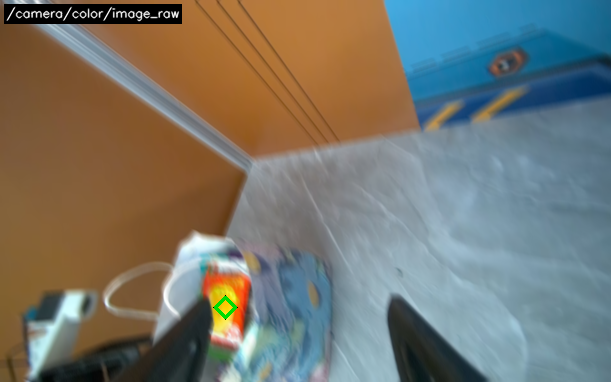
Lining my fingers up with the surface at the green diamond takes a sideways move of 10 centimeters left.
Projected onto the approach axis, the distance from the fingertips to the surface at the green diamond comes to 13 centimeters.
